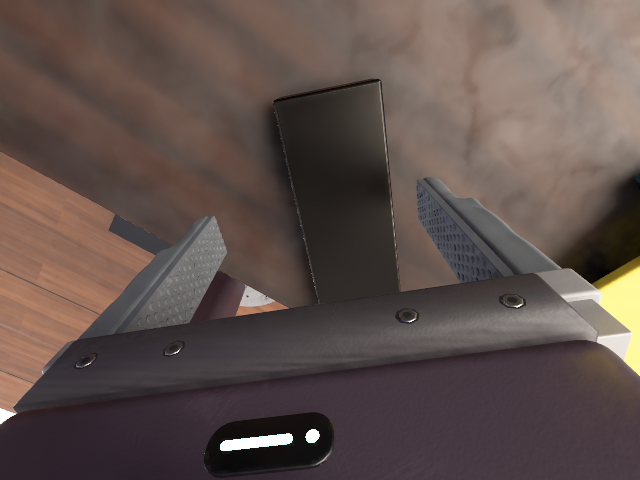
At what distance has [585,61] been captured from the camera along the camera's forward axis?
193 mm

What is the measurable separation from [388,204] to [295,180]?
59mm

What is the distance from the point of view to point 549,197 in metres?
0.230

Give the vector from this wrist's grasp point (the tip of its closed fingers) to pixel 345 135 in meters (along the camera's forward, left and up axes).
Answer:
(0.003, -0.016, 0.047)

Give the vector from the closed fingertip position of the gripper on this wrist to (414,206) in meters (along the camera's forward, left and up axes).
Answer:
(0.048, -0.068, 0.011)

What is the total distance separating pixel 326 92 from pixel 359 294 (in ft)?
0.441

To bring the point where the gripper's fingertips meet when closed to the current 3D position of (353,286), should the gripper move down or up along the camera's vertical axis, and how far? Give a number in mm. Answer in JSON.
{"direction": "down", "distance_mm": 45}

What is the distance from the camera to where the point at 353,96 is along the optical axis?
0.179 meters

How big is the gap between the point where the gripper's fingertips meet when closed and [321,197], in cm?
2.4

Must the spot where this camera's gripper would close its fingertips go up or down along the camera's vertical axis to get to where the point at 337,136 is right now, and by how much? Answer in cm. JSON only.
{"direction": "up", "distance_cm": 4.6}

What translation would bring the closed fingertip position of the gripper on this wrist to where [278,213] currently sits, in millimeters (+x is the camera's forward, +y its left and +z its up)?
(52, 28, 7)

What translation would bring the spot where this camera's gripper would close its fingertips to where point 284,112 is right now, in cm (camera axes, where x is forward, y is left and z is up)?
(-0.2, 1.8, 5.8)

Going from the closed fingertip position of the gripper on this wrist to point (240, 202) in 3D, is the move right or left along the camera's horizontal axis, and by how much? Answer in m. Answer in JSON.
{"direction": "left", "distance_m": 0.054}

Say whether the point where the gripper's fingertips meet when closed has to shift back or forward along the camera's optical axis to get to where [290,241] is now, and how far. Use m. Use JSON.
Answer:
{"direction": "forward", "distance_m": 0.062}

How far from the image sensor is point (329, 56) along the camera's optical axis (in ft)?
0.633

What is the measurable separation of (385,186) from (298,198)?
5.4 cm

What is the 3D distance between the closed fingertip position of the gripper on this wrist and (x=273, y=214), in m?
0.061

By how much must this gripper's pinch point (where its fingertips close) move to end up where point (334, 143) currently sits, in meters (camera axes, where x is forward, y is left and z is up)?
(0.005, -0.010, 0.043)

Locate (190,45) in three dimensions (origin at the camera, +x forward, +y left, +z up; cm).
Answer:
(19.1, 7.4, 11.2)

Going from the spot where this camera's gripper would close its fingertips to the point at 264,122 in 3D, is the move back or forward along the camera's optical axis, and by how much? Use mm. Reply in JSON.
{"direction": "forward", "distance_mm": 24}
